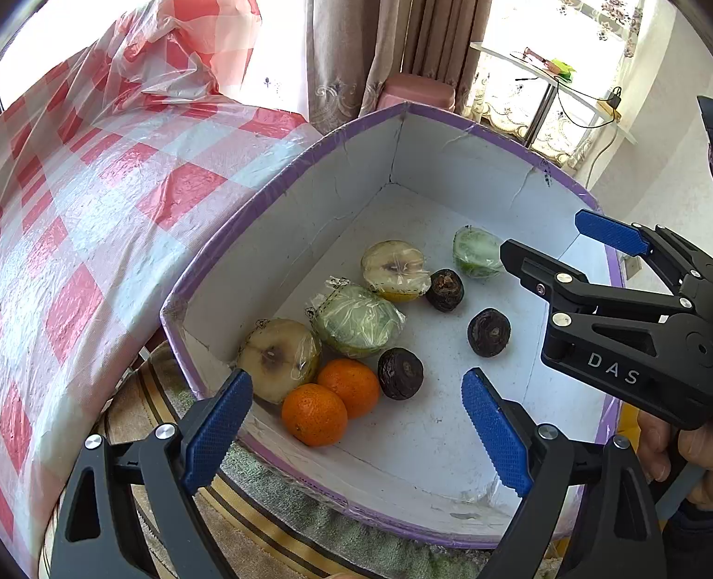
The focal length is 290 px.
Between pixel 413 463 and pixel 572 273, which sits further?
pixel 413 463

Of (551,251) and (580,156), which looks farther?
(580,156)

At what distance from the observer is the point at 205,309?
151mm

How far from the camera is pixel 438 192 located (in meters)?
0.325

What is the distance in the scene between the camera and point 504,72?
1.079 meters

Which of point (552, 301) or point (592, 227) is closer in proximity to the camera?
point (552, 301)

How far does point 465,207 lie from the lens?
320mm

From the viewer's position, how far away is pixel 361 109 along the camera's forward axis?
0.955 m

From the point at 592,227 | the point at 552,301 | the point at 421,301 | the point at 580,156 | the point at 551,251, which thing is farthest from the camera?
the point at 580,156

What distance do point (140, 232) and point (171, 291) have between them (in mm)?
69

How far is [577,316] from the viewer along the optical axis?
0.079 metres

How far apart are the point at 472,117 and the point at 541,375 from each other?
161.4 centimetres

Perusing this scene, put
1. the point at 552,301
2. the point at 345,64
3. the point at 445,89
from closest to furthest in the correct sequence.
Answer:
the point at 552,301, the point at 345,64, the point at 445,89

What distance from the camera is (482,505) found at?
16.2 centimetres

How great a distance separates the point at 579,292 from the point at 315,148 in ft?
0.619

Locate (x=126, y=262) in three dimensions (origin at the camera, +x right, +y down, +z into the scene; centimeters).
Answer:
(-14.1, -1.7, 13.4)

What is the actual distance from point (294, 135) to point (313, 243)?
98mm

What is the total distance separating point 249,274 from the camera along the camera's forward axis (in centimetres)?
18.3

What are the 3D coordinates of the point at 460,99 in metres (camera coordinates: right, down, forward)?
(0.518, -0.957, 1.136)

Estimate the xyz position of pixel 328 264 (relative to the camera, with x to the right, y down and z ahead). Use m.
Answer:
(-0.027, -0.024, 0.276)

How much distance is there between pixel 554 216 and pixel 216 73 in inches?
17.45

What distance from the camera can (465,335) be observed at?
0.809 feet

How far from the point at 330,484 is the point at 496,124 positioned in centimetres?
187.4
